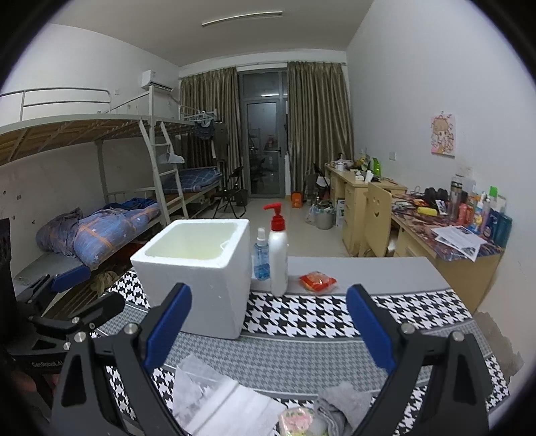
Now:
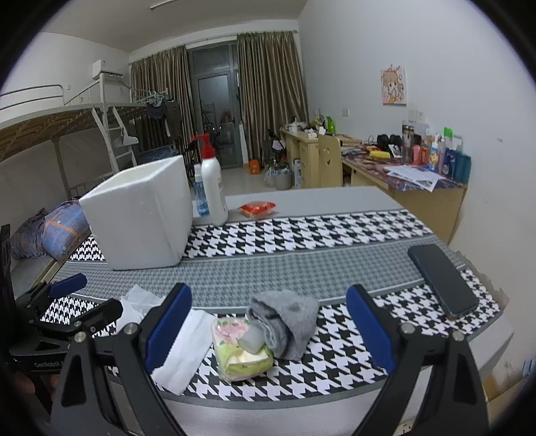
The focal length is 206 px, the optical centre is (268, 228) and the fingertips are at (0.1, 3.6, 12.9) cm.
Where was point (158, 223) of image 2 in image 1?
[227, 303]
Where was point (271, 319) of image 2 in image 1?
[334, 413]
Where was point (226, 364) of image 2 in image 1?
out of view
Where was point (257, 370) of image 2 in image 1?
out of view
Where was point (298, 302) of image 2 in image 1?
[358, 400]
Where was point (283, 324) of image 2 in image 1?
[344, 418]
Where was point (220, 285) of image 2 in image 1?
[283, 369]
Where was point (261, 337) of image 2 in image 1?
[324, 428]
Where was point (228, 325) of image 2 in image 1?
[295, 415]
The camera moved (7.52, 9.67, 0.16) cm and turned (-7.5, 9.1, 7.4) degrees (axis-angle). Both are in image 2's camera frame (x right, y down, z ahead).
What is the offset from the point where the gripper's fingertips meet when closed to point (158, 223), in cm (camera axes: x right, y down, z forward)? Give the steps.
Same point in image 1: (227, 303)
Lens distortion: too large to triangulate
Depth by eye ≈ 28.7 cm
Right of the camera ≈ -16.9 cm
Down from the camera ≈ -0.8 cm
Offset = (right, down, depth) - fingertips = (-16.9, -0.8, 28.7) - (0.1, 3.6, 12.9) = (-17.0, -4.4, 15.8) cm
Between the fingers? no
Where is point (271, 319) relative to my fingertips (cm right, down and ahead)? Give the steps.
Same point in image 1: (334, 413)
Lens distortion: too large to triangulate
Depth by eye ≈ 19.8 cm
Right of the camera ≈ 0.3 cm
Down from the camera ≈ 9.4 cm
Offset = (right, down, depth) - fingertips = (0.3, 9.4, 19.8) - (0.1, 3.6, 12.9) = (0.2, 5.8, 6.9) cm
Between the fingers? no
